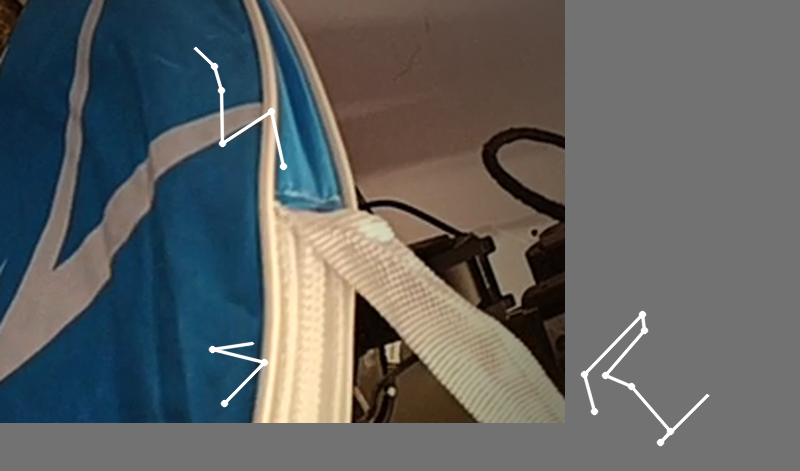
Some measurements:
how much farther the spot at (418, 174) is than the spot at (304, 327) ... 25.7 inches.
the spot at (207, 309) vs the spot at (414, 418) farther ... The spot at (414, 418).
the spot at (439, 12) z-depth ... 25.5 inches.
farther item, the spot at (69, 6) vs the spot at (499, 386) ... The spot at (69, 6).
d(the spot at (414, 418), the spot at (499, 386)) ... 23.5 inches.
